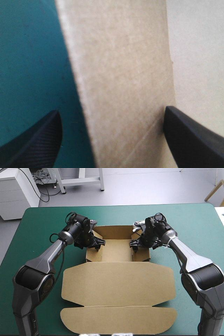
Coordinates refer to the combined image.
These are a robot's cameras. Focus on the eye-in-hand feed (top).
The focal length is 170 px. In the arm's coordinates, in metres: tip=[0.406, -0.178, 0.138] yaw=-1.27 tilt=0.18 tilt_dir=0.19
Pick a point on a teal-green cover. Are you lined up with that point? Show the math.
Teal-green cover: at (28, 52)
Going straight down, the gripper lands at: (112, 120)
Offset right in the image ≈ -0.080 m
Offset up in the image ≈ 0.047 m
Image right, in the arm's axes = (cos(yaw), sin(yaw)) = (cos(-1.27), sin(-1.27)) = (0.296, -0.955)
Image up, in the arm's axes = (-sin(yaw), cos(yaw)) = (0.955, 0.296)
Move = offset right × image right + offset up × image up = -0.080 × (0.296, -0.955) + 0.047 × (0.955, 0.296) = (0.021, 0.090) m
New position = tip + move = (0.406, -0.178) + (0.021, 0.090) = (0.427, -0.088) m
Length of the move = √(0.021² + 0.090²) = 0.092 m
Lined up (within 0.02 m)? 0.092 ≥ 0.02, so no
